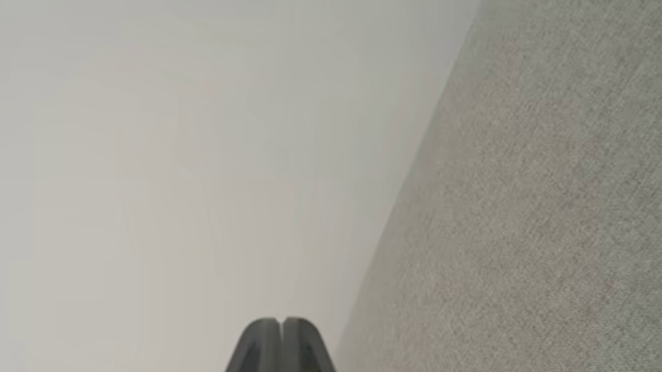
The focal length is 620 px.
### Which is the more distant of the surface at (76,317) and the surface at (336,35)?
surface at (76,317)

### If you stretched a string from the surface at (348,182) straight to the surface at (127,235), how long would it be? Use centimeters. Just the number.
24.8

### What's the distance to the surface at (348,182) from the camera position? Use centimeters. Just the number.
67.0

